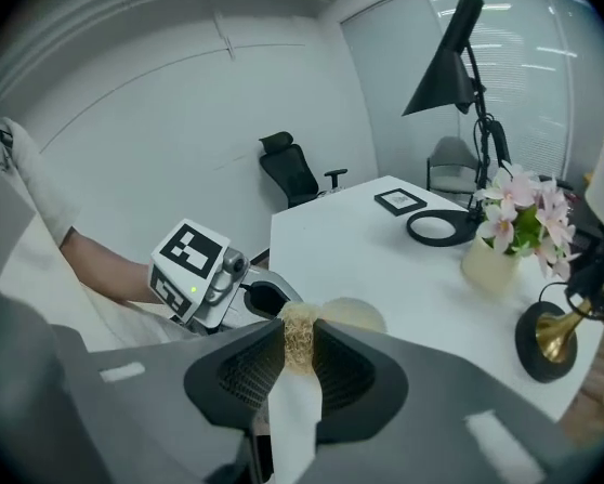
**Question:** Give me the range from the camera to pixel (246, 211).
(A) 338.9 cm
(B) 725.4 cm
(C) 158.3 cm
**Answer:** (C) 158.3 cm

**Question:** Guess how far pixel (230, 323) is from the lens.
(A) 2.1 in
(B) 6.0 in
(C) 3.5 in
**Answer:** (B) 6.0 in

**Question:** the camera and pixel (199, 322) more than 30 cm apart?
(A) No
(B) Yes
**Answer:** (A) No

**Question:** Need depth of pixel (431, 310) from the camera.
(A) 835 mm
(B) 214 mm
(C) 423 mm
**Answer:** (B) 214 mm

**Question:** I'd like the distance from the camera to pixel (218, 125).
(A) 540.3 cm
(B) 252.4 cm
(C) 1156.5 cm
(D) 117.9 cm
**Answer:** (D) 117.9 cm

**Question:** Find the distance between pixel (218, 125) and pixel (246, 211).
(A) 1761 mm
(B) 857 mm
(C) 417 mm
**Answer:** (B) 857 mm

